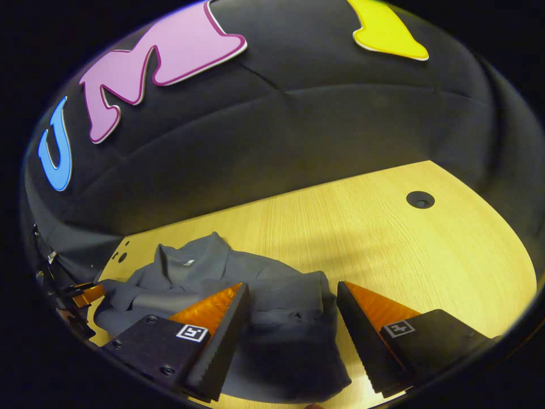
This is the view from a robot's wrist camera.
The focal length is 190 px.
**The spot at (141, 144) — depth?**
Estimated at 0.261 m.

**Next, the distance between the spot at (385, 117) and the spot at (418, 297).**
Around 0.326 m.

**How far off is the spot at (146, 188) from the garment at (195, 272)? Answer "null" if you can't see it.**
It's about 0.247 m.

